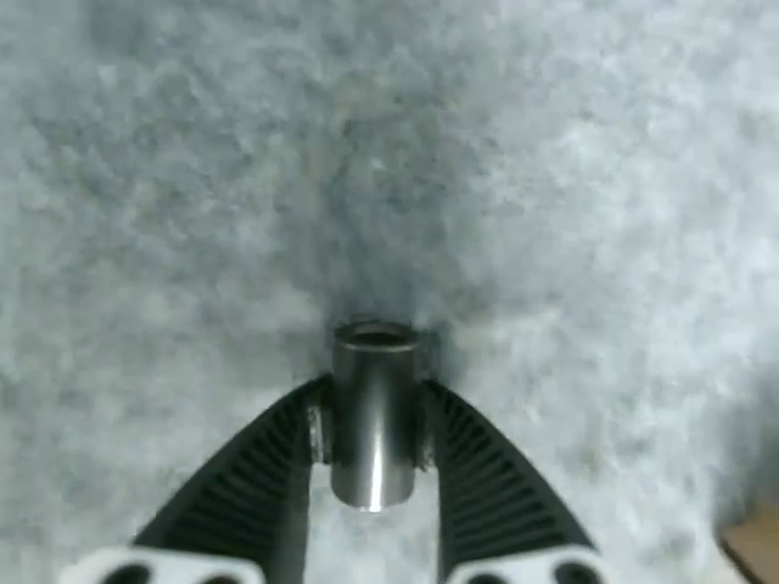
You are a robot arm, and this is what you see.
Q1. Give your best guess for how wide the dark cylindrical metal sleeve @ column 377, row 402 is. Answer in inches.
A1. Around 0.7 inches.

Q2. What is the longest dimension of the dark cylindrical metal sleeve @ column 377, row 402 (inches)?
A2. Around 1.5 inches.

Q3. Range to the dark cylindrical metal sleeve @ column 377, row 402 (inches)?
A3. Around 4.2 inches.

